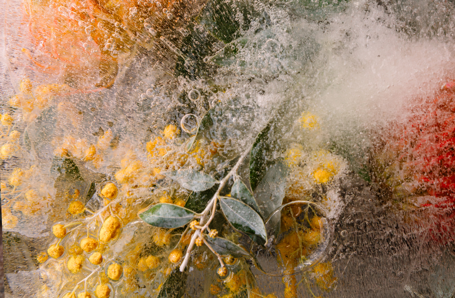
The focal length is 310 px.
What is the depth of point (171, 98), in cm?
21.2
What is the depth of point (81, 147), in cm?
21.0
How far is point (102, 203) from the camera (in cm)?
20.4
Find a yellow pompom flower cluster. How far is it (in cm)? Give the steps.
Pixel: (35, 96)
Opposite edges: (11, 105), (67, 85)
Span in the image = √((67 - 11)² + (105 - 85)²) = 59 px
Real span ≈ 4.1 cm
Distance from the camera = focal length × real span / span in the image = 310 × 4.1 / 59 = 21.5 cm
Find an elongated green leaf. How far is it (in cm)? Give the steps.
Pixel: (259, 157)
Opposite edges: (253, 191), (269, 123)
Span in the image = √((269 - 253)² + (191 - 123)²) = 70 px
Real span ≈ 4.5 cm
Distance from the camera = focal length × real span / span in the image = 310 × 4.5 / 70 = 19.9 cm
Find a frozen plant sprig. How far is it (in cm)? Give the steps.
Pixel: (212, 212)
Opposite edges: (182, 271), (250, 148)
Span in the image = √((250 - 182)² + (271 - 148)²) = 141 px
Real span ≈ 8.9 cm
Distance from the camera = focal length × real span / span in the image = 310 × 8.9 / 141 = 19.6 cm
